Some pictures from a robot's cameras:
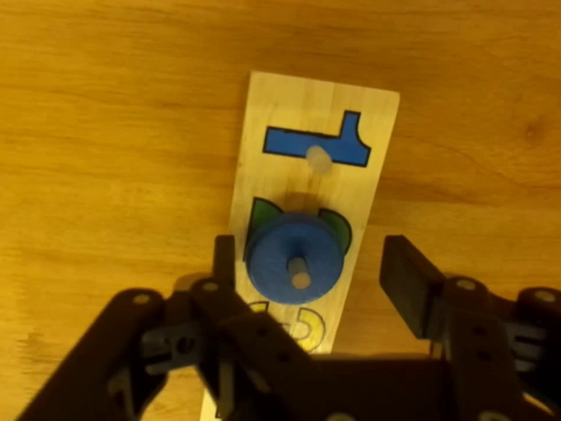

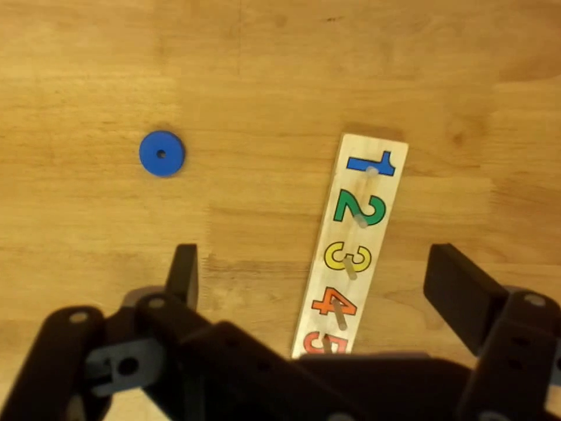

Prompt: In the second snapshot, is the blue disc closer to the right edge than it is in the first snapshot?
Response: no

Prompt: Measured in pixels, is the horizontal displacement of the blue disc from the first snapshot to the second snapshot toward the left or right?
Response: left

